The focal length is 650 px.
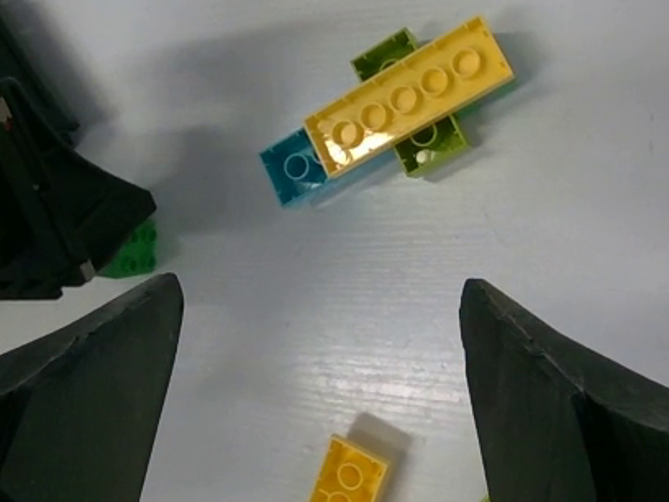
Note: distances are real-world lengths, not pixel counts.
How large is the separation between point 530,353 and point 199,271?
29.9 cm

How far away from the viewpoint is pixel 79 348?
0.099m

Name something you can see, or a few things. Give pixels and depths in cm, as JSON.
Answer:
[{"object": "short yellow brick", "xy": [341, 496], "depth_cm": 32.9}, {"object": "lime brick", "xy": [432, 148], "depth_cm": 30.4}, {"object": "cyan brick", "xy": [292, 171], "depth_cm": 32.6}, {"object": "long yellow brick", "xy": [410, 102], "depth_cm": 29.2}]

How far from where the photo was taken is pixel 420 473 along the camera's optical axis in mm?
333

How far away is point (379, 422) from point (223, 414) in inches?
3.72

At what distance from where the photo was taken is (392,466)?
13.32 inches

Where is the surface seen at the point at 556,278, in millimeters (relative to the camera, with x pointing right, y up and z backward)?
(104, -12, -300)

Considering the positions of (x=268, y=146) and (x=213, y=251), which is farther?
(x=213, y=251)

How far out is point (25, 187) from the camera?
0.876 ft

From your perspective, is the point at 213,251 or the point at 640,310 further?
the point at 213,251

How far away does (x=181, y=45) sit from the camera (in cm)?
37.3

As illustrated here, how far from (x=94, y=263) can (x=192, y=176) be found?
85 millimetres

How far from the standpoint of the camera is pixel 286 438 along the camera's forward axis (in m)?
0.362

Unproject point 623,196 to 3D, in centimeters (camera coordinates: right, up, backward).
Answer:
(13.0, 2.5, -28.7)

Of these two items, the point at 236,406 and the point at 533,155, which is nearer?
the point at 533,155

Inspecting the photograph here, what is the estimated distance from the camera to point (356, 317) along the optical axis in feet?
1.118

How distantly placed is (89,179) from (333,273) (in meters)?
0.133

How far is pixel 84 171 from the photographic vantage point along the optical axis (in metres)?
0.317
